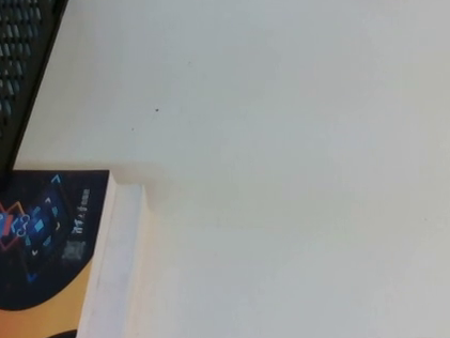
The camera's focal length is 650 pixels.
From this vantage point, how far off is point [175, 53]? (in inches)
I'd estimate 22.7 in.
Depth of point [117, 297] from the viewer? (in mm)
Maybe 412 mm.
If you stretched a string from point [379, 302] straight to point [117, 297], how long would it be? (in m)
I get 0.171 m.
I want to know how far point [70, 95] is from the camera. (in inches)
It's roughly 22.0 in from the lens.
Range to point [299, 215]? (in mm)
Roughly 468 mm from the viewpoint.
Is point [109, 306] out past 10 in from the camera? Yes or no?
yes
